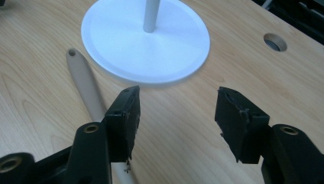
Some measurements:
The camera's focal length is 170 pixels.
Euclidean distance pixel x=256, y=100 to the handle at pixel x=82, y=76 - 25.7 cm.
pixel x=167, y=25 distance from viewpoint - 28.4 cm.
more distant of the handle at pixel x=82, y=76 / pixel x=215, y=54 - Pixel x=215, y=54.
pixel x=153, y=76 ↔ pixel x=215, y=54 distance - 12.6 cm.
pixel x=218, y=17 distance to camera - 33.7 cm.
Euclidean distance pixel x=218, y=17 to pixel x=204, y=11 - 3.2 cm.
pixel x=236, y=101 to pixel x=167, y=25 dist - 23.5 cm.
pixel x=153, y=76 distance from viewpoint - 23.2 cm.
